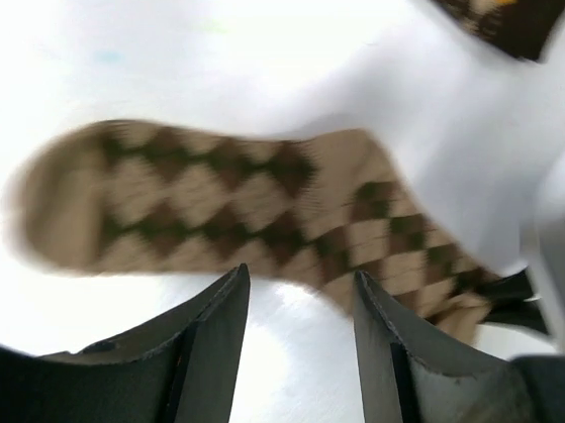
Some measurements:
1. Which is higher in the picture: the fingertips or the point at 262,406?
the fingertips
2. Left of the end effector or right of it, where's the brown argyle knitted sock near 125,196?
left
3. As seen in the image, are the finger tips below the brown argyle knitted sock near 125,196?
yes
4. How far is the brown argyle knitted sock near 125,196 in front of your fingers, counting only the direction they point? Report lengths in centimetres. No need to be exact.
6
